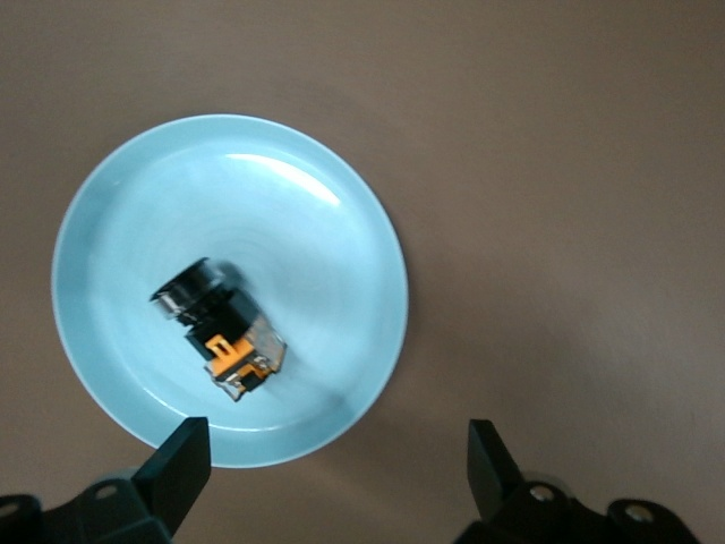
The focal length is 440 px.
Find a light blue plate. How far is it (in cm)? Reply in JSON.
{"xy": [242, 192], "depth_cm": 23.7}
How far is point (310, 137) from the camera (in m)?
0.236
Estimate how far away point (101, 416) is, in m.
0.260
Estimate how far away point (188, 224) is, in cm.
24.1
